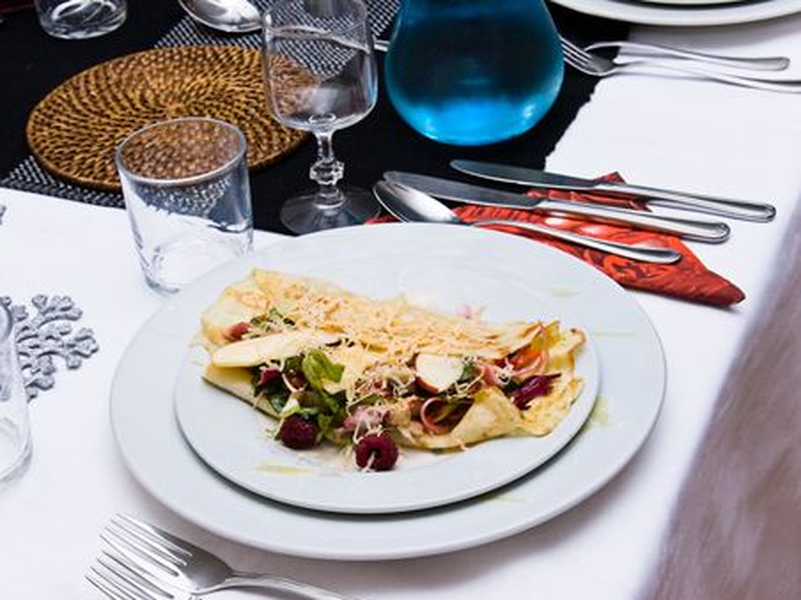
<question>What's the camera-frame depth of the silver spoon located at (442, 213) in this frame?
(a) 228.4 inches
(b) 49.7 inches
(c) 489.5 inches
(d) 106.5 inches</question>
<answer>(b)</answer>
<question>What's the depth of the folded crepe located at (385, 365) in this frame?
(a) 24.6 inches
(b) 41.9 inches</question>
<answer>(b)</answer>
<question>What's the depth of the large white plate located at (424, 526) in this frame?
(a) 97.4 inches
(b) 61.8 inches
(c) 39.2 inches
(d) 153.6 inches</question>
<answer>(c)</answer>
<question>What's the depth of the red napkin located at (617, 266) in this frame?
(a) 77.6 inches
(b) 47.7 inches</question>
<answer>(b)</answer>
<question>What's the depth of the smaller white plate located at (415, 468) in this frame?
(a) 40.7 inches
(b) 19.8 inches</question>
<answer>(a)</answer>
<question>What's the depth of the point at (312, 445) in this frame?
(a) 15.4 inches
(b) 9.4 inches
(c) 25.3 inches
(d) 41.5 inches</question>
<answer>(d)</answer>
